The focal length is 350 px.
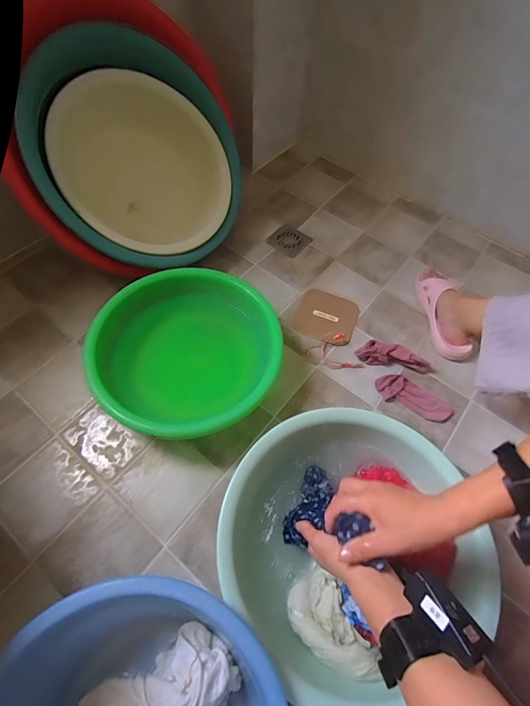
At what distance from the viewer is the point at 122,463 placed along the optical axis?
0.677m

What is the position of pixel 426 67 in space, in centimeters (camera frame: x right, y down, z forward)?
(41.6, -73.7, 91.6)

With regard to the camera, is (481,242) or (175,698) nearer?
(175,698)

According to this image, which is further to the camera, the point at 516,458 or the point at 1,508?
the point at 1,508

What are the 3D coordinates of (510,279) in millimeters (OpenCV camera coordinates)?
(662, -200, 958)

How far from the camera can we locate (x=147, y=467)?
67.3 cm

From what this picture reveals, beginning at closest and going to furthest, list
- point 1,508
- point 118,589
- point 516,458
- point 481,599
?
point 516,458
point 118,589
point 481,599
point 1,508

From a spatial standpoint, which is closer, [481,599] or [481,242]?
[481,599]

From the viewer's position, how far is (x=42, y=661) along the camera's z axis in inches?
21.86

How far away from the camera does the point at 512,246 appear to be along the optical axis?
38.96 inches

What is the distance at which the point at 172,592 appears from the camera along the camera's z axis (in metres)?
0.436

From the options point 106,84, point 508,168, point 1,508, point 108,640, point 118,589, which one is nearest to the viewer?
point 118,589

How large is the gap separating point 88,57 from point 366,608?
104.6 centimetres

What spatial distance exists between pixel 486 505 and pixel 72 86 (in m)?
1.002

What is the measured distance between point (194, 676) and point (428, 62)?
4.441ft

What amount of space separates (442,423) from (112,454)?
663 millimetres

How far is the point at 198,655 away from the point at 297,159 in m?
1.274

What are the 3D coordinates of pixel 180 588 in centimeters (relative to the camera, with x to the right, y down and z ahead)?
(-10.5, 29.3, 44.1)

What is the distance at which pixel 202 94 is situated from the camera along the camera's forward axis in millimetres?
824

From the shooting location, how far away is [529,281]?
0.962 metres

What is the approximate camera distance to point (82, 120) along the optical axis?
759 mm

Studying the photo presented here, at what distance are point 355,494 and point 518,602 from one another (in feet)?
1.409

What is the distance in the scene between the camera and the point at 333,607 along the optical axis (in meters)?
0.500
